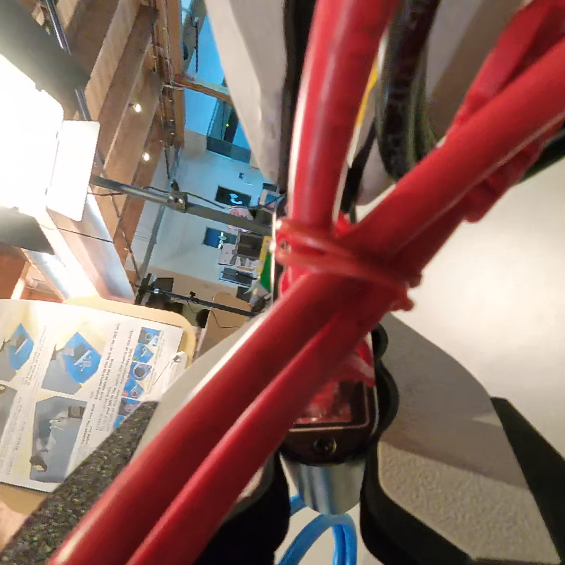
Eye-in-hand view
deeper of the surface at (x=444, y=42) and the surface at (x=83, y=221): the surface at (x=83, y=221)
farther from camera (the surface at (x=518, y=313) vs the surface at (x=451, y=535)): the surface at (x=518, y=313)
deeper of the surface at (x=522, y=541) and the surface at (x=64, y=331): the surface at (x=64, y=331)
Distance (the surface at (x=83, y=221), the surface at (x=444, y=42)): 5144 mm
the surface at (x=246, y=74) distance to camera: 89 mm
